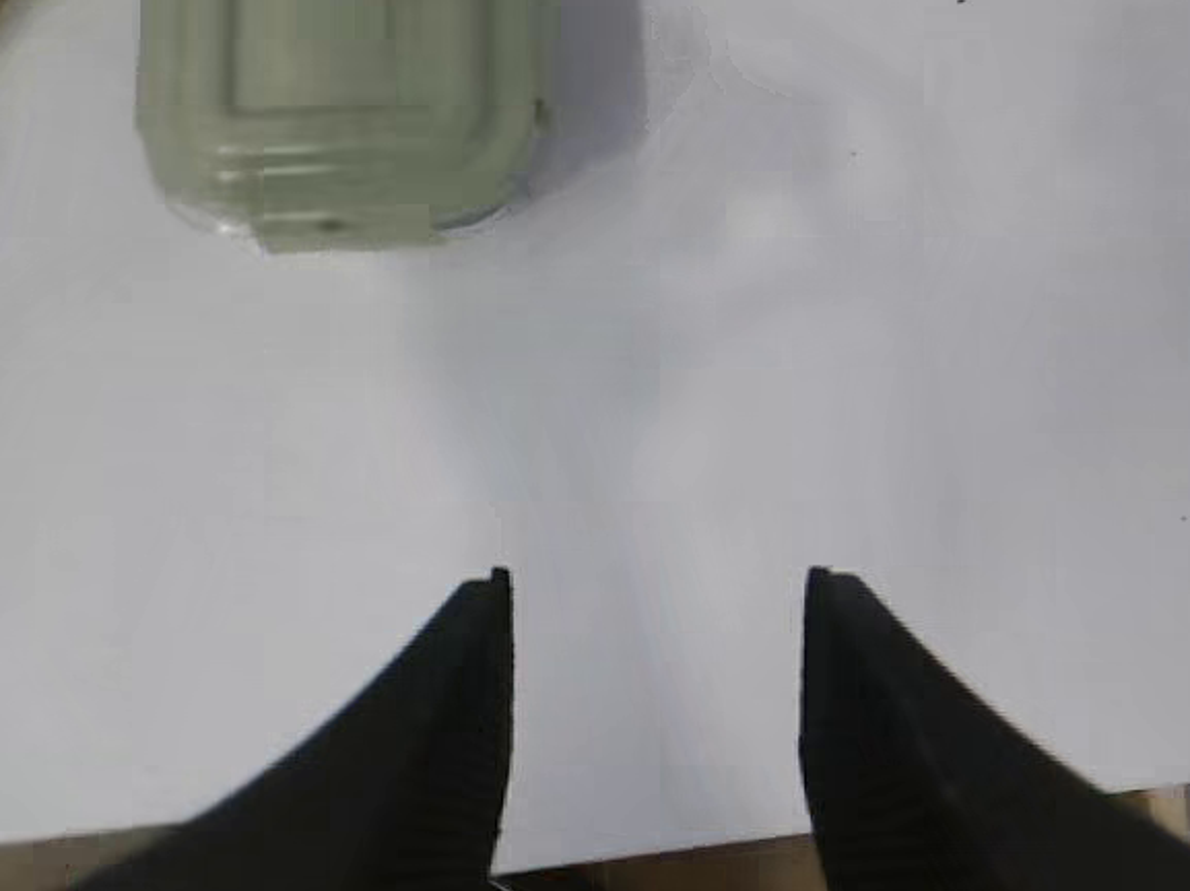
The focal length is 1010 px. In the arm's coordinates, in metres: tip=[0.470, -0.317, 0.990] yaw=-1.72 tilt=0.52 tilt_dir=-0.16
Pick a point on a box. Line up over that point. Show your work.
Box: at (343, 95)
Going straight down, the gripper lands at: (637, 575)
Gap right in the image ≈ -0.074 m
Gap up in the image ≈ 0.123 m
Image right, in the arm's axes = (cos(yaw), sin(yaw)) = (cos(-1.72), sin(-1.72)) = (-0.149, -0.989)
Image up, in the arm's axes = (-sin(yaw), cos(yaw)) = (0.989, -0.149)
Move = gap right × image right + gap up × image up = -0.074 × (-0.149, -0.989) + 0.123 × (0.989, -0.149) = (0.133, 0.055) m
New position = tip + move = (0.470, -0.317) + (0.133, 0.055) = (0.603, -0.262) m
Distance to move = √(0.133² + 0.055²) = 0.144 m
Already lined up (within 0.02 m)? 0.144 ≥ 0.02, so no
